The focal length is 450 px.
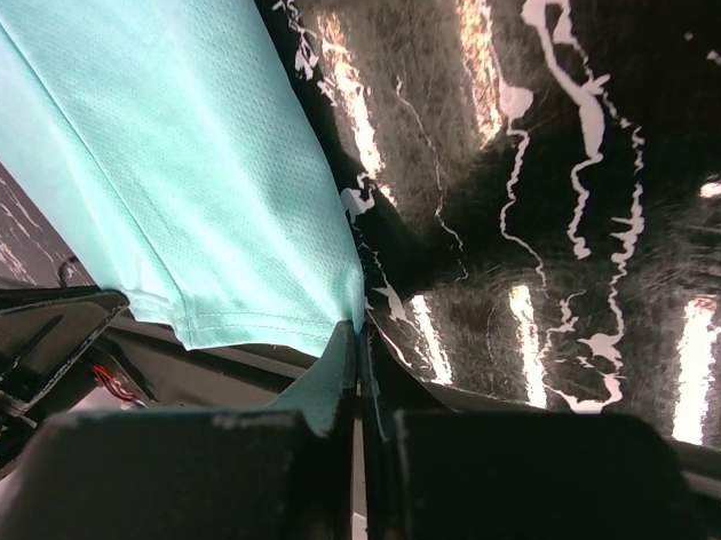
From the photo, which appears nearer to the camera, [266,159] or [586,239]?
[586,239]

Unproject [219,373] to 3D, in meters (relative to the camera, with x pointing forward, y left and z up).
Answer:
(0.293, 0.093, -0.068)

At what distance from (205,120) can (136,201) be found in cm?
7.4

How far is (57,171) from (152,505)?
23.8 cm

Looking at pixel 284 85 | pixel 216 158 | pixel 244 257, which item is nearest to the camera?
pixel 284 85

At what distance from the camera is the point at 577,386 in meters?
0.13

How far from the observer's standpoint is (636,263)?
0.327ft

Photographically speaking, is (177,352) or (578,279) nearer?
(578,279)

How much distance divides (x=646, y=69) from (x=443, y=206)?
0.174 ft

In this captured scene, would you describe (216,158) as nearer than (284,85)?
No

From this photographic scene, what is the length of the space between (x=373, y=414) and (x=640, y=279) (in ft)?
0.23

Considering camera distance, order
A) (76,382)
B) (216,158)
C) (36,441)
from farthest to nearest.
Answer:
(76,382)
(216,158)
(36,441)

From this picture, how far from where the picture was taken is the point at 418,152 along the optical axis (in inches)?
4.45

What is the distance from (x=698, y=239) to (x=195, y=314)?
0.638 feet

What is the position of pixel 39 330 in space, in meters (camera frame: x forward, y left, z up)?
(0.259, 0.187, -0.035)

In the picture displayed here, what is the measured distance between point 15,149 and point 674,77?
0.27 metres

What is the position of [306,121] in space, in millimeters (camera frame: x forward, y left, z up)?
(124, 15, 41)

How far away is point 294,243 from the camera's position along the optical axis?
137mm

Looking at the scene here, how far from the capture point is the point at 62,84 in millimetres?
168

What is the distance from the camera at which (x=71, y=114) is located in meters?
0.18

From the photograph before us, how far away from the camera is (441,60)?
9.6 cm

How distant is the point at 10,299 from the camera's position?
0.26 metres

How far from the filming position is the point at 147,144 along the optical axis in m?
0.16
